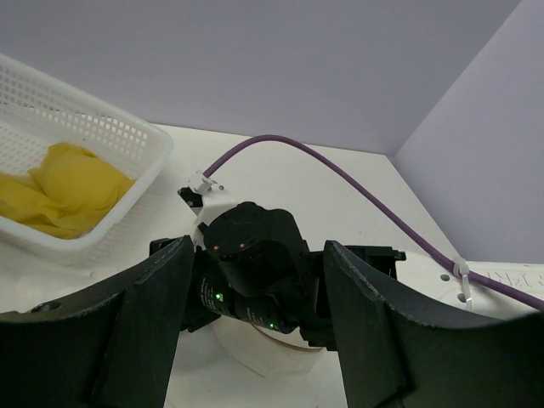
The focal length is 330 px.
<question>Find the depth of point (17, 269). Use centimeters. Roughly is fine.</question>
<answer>41</answer>
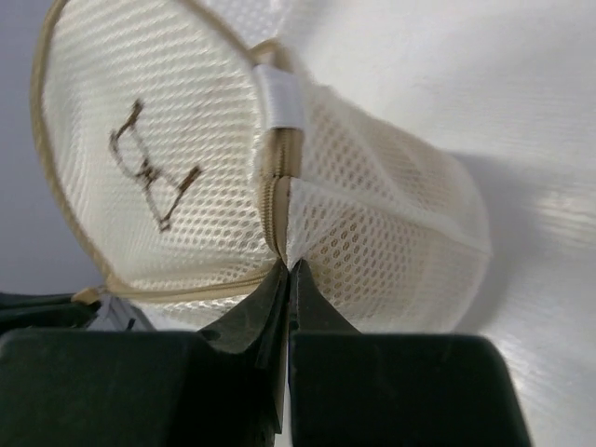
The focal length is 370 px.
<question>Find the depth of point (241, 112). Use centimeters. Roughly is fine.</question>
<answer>13</answer>
